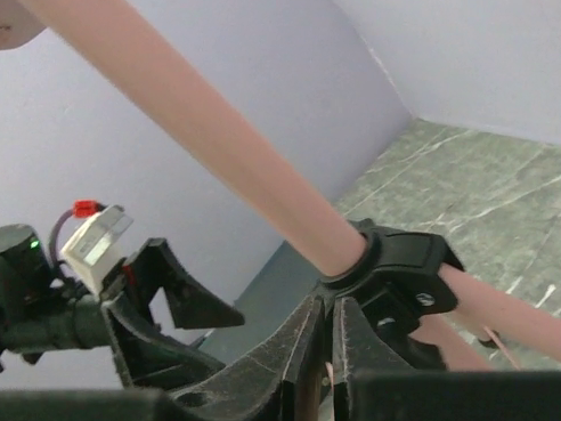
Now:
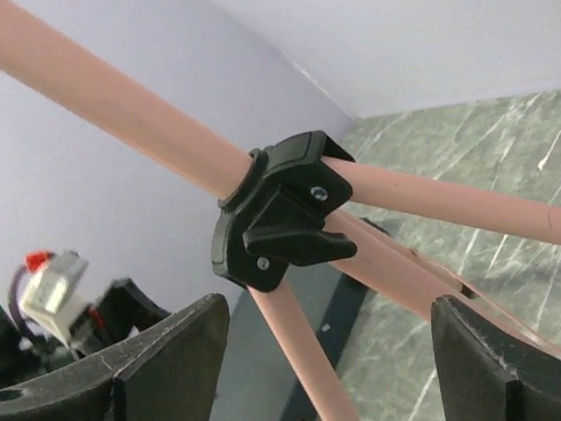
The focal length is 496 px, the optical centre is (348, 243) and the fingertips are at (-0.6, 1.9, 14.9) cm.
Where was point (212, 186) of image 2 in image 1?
[320, 261]
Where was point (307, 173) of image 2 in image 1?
[420, 281]
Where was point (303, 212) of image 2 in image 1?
[405, 314]
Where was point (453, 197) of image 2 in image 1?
[537, 325]
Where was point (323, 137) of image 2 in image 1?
[443, 244]
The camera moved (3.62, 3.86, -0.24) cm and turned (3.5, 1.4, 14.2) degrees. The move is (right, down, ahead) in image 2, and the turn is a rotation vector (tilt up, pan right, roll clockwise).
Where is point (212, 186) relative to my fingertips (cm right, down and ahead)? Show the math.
Same point in image 1: (320, 261)
Lens distortion: small
Corrected for the turn = (320, 261) rotated by (-3.5, -1.4, -14.2) degrees = (317, 299)
Shift in y = 299 − 186 = 113 px
Pixels from centre = 299 − 243 = 56 px
Depth = (focal length × move down − pixels from centre × move ahead) ÷ shift = (496 × 3.86 − 56 × (-0.24)) ÷ 113 = (1914.56 − (-13.44)) ÷ 113 = 1928 ÷ 113 = 17.1 cm
Right of the camera = (x − centre x) × depth ÷ focal length = (212 − 348) × 17.1 ÷ 496 = -4.7 cm
Down from the camera = (y − centre y) × depth ÷ focal length = (186 − 243) × 17.1 ÷ 496 = -2.0 cm
From the fingertips = (right, down, depth) − fingertips = (-4.7, -2.0, 17.1) − (-0.6, 1.9, 14.9) = (-4.1, -3.9, 2.2) cm
Would closing now pinch that exact spot? no
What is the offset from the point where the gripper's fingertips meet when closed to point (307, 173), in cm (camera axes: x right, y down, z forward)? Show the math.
Same point in image 1: (420, 281)
Lens distortion: small
Corrected for the turn = (420, 281) rotated by (-3.5, -1.4, -14.2) degrees = (419, 294)
Shift in y = 294 − 173 = 121 px
Pixels from centre = 294 − 243 = 51 px
Depth = (focal length × move down − pixels from centre × move ahead) ÷ shift = (496 × 3.86 − 51 × (-0.24)) ÷ 121 = (1914.56 − (-12.24)) ÷ 121 = 1926.8 ÷ 121 = 15.9 cm
Right of the camera = (x − centre x) × depth ÷ focal length = (307 − 348) × 15.9 ÷ 496 = -1.3 cm
Down from the camera = (y − centre y) × depth ÷ focal length = (173 − 243) × 15.9 ÷ 496 = -2.2 cm
From the fingertips = (right, down, depth) − fingertips = (-1.3, -2.2, 15.9) − (-0.6, 1.9, 14.9) = (-0.7, -4.1, 1.0) cm
Would closing now pinch that exact spot? no
